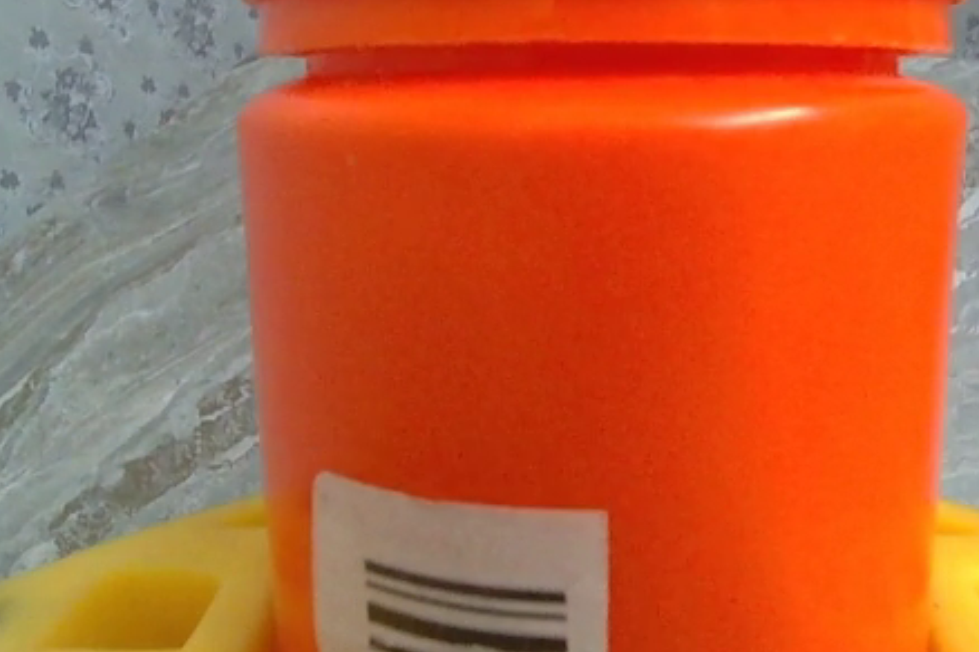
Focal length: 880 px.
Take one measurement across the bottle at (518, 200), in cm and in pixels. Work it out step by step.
True size ≈ 4.4 cm
Edges: (244, 200), (957, 200)
Size in the image = 957 − 244 = 713 px
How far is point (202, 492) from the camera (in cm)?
35.6
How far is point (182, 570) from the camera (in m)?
0.069
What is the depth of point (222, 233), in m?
0.493
